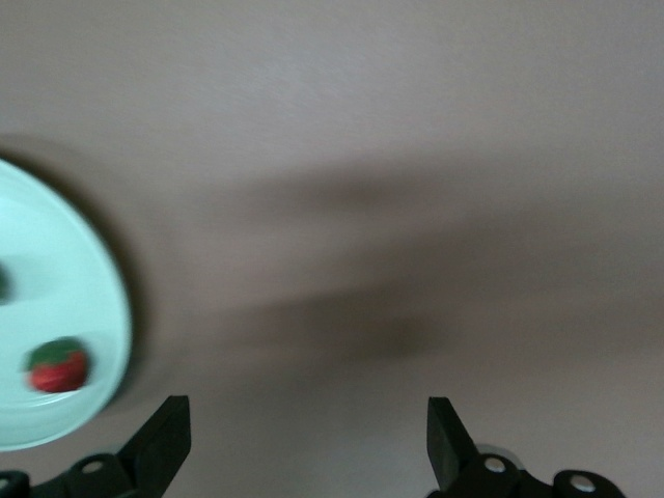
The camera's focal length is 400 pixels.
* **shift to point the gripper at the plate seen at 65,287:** Left 16.0 cm / up 3.3 cm.
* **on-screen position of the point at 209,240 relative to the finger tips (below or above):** Above.
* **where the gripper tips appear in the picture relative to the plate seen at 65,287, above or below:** Below.
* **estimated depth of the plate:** 25.2 cm.
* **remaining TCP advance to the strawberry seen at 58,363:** 8.1 cm.
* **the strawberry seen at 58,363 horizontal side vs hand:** Left.
